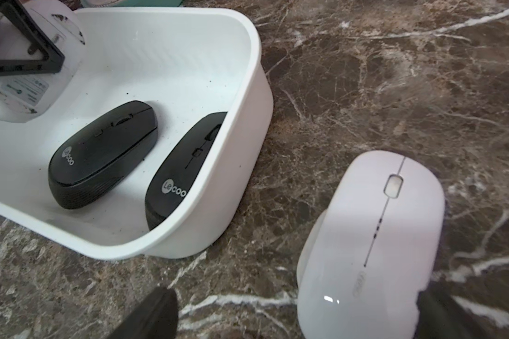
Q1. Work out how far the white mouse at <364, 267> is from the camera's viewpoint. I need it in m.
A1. 0.149 meters

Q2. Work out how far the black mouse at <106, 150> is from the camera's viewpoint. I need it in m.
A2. 0.242 meters

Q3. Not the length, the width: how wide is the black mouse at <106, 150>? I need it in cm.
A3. 5.2 centimeters

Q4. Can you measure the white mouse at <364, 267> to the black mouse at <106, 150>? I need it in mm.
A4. 208 millimeters

